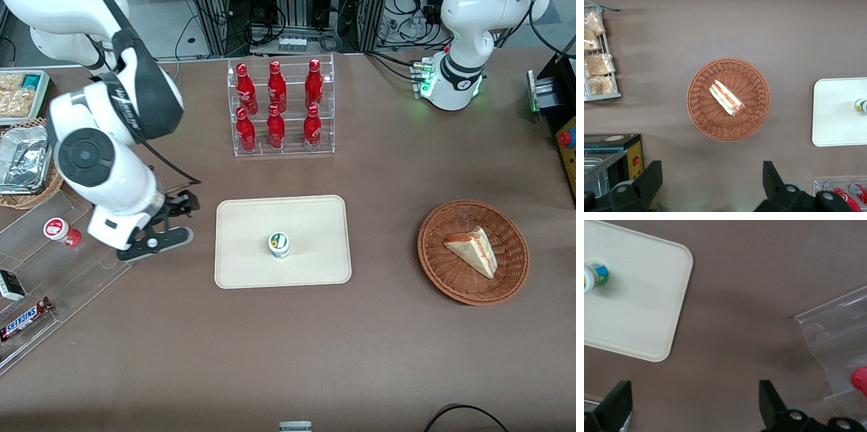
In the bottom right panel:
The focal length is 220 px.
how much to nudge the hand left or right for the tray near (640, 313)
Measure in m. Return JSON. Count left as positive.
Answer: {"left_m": 0.144}
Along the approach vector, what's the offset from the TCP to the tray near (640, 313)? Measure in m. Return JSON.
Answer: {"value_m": 0.319}
